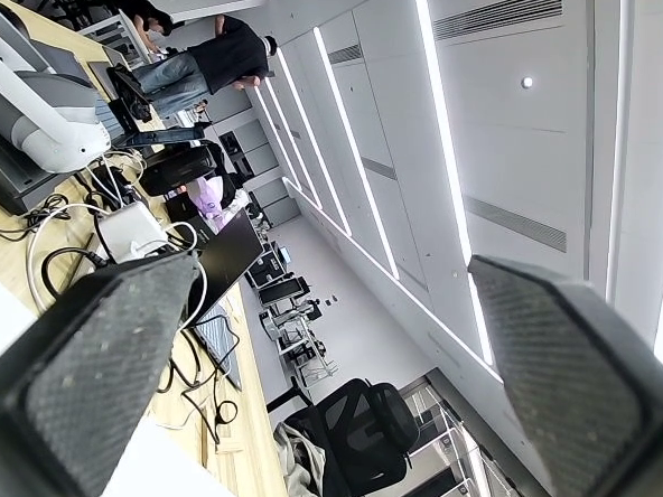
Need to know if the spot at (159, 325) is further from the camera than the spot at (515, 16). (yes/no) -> No.
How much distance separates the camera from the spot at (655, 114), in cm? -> It's 150.8 centimetres away.
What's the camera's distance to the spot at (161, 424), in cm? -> Somewhere near 46.9 centimetres.
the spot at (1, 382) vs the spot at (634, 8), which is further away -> That's the spot at (634, 8).
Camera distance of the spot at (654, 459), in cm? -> About 4.9 centimetres.
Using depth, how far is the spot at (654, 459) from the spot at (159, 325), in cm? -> I get 9.3 centimetres.
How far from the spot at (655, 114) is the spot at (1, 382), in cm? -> Best guess: 218.5 centimetres.
